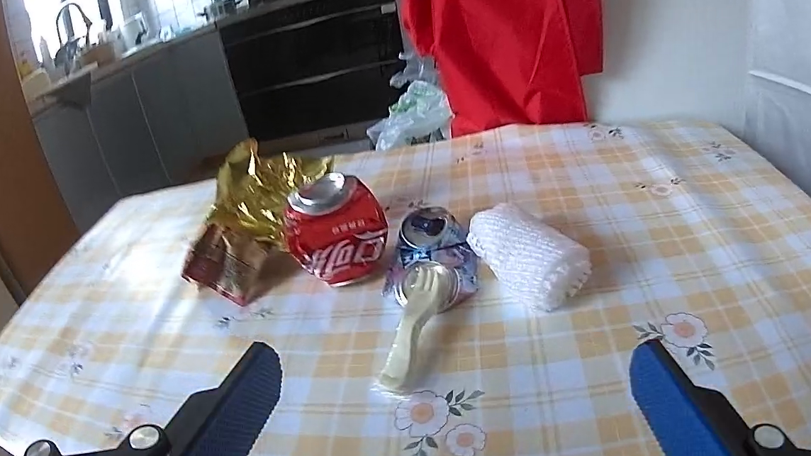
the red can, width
around 99 millimetres
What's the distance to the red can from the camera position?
around 389 millimetres
